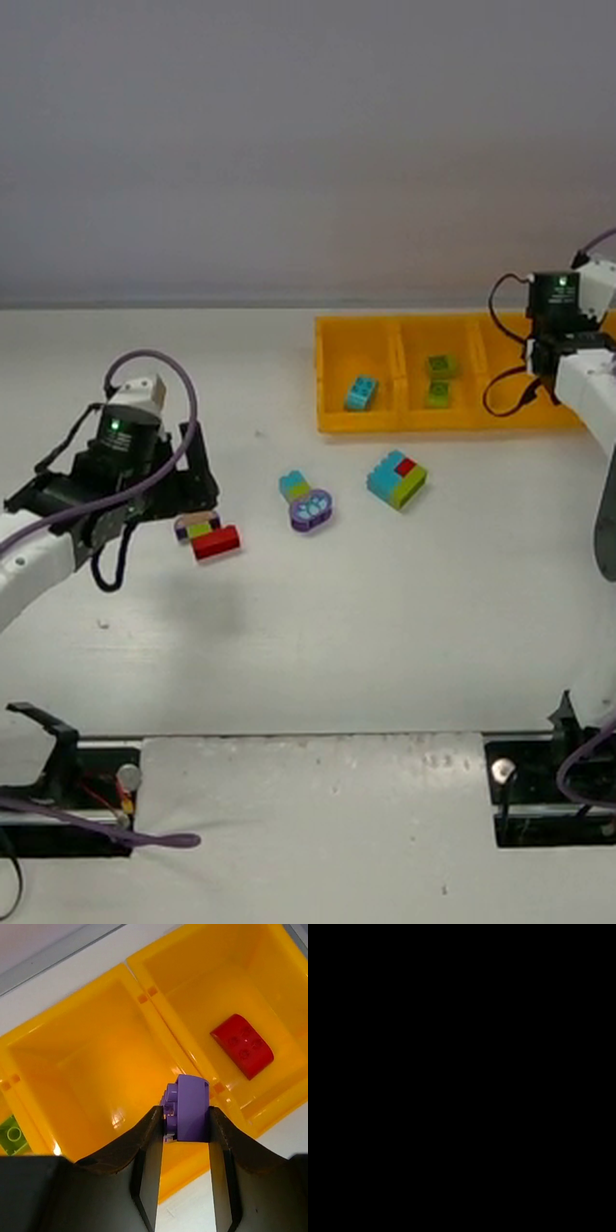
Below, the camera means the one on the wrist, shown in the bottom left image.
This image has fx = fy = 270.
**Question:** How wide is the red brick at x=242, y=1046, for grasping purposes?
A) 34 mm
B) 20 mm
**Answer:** A

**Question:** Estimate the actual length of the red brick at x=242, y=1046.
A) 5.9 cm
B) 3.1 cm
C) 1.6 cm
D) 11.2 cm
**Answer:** A

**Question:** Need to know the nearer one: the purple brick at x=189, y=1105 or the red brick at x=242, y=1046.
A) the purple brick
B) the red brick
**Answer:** A

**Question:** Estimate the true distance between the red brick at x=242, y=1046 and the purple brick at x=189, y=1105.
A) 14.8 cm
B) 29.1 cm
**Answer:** A

